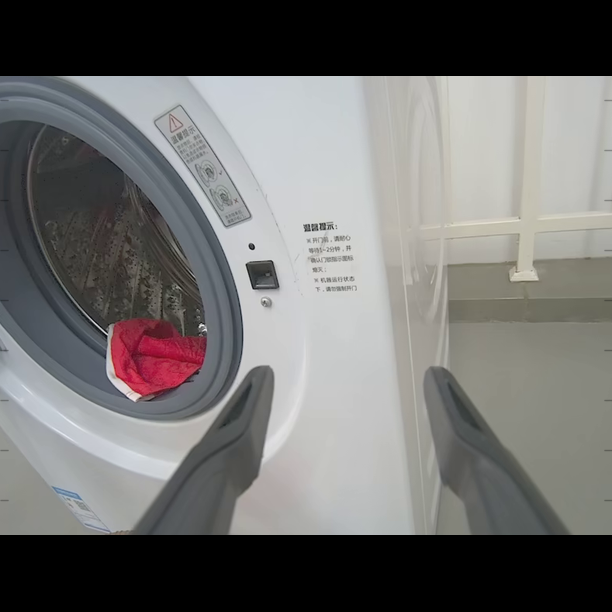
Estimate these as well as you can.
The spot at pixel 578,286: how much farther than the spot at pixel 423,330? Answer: 52.2cm
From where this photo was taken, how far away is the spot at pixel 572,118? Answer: 76.7cm
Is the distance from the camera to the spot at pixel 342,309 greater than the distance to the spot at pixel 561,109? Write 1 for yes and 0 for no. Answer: 0
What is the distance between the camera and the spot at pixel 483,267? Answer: 102.9cm
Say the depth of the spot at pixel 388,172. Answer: 22.3cm
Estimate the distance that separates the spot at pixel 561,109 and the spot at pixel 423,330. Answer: 75.1cm
